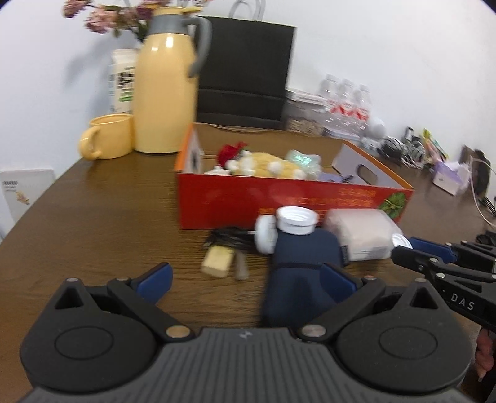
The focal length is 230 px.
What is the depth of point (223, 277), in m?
0.20
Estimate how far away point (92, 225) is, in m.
0.23
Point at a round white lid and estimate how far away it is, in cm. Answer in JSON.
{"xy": [266, 234], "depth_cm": 21.9}
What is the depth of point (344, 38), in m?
0.54
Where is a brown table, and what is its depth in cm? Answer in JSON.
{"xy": [108, 217], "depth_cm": 25.3}
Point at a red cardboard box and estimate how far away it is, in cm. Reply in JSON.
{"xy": [279, 201], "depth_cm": 24.7}
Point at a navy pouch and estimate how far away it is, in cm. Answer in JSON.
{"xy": [302, 267], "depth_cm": 18.7}
